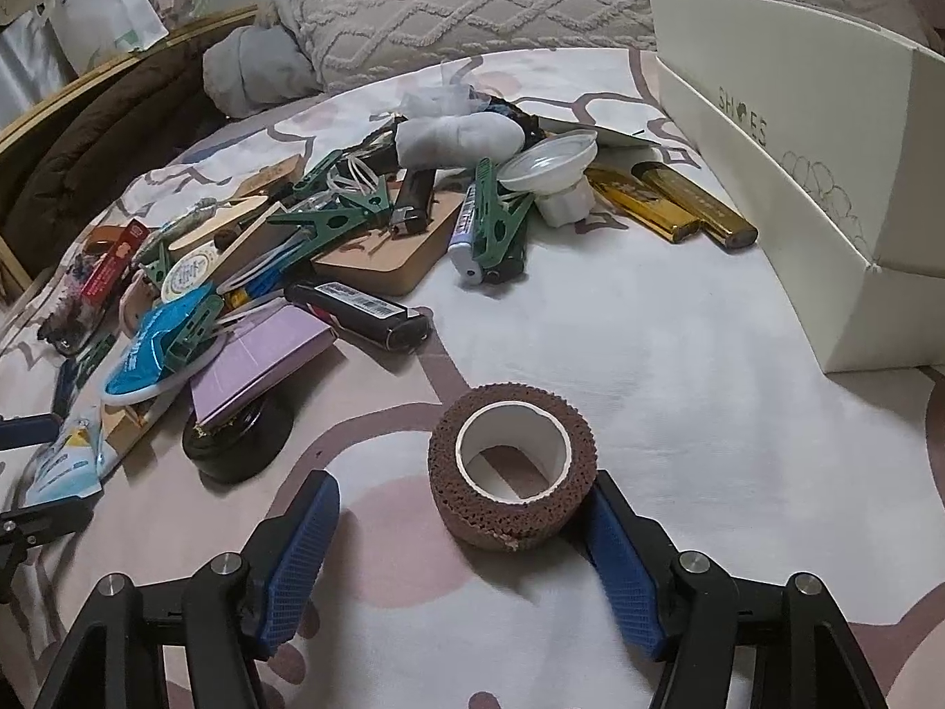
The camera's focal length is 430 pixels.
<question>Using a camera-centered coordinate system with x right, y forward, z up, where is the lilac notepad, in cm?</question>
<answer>(-7.5, 16.0, 0.8)</answer>
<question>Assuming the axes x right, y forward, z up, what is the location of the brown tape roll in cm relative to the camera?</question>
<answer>(1.7, 11.3, -1.3)</answer>
